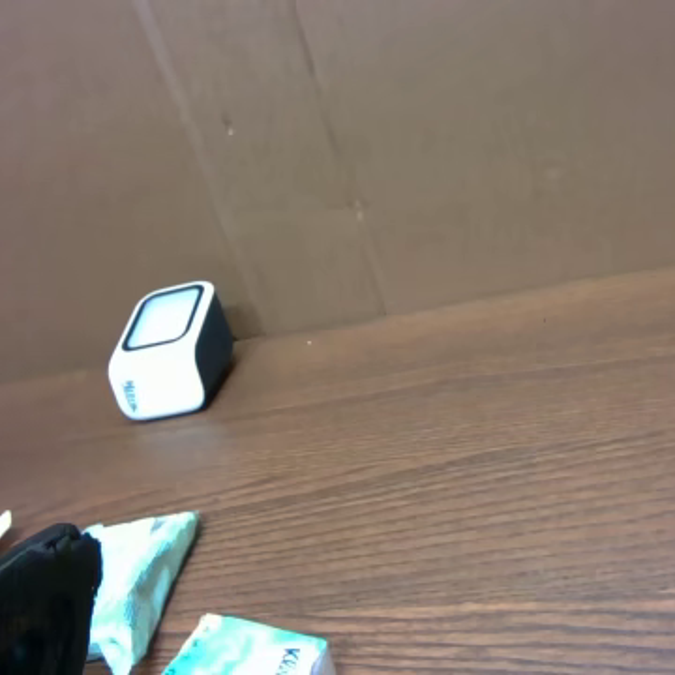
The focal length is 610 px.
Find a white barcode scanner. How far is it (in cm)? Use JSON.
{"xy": [173, 357], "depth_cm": 54.9}
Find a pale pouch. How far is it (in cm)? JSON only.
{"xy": [143, 544], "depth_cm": 37.6}
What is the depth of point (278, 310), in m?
0.683
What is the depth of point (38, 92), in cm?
60.9
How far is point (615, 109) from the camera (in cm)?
53.2
